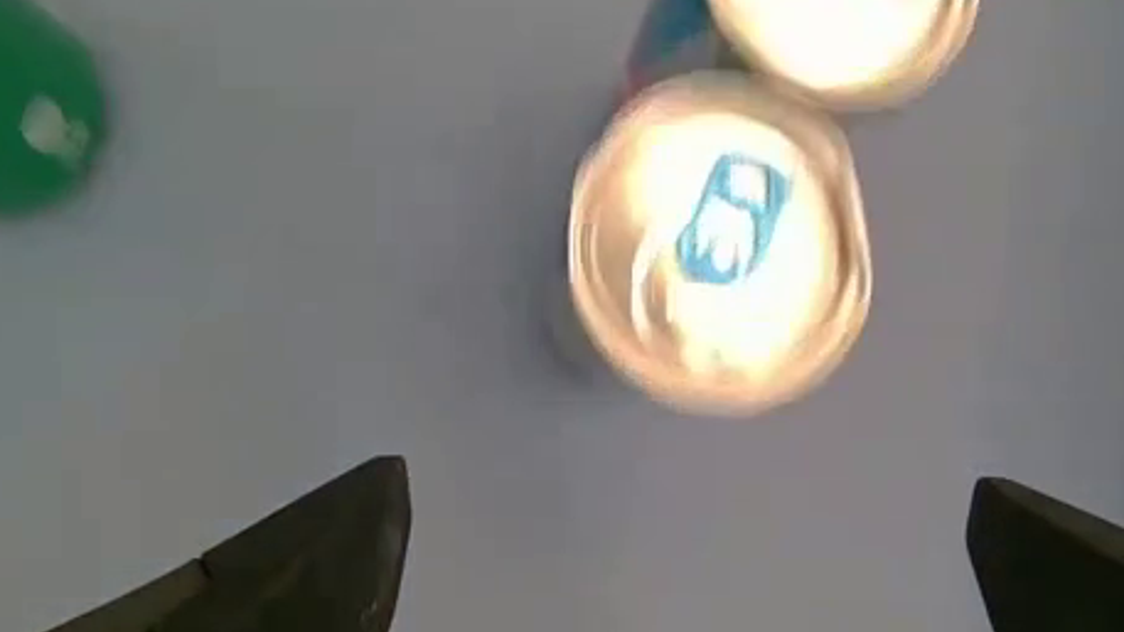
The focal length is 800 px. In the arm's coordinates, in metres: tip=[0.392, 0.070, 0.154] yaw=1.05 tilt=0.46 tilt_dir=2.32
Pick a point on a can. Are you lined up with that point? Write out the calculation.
Can: at (719, 234)
Where the gripper would land: (584, 469)
Error right in the image ~ 0.007 m
Error up in the image ~ 0.042 m
Image right, in the arm's axes = (cos(yaw), sin(yaw)) = (cos(1.05), sin(1.05)) = (0.498, 0.867)
Image up, in the arm's axes = (-sin(yaw), cos(yaw)) = (-0.867, 0.498)
Move = error right * image right + error up * image up = 0.007 * (0.498, 0.867) + 0.042 * (-0.867, 0.498) = (-0.033, 0.027) m
Goal = tip + move = (0.392, 0.070) + (-0.033, 0.027) = (0.359, 0.097) m
Length of the move = sqrt((-0.033)**2 + 0.027**2) = 0.043 m
Lined up (within 0.02 m)? 0.043 >= 0.02, so no
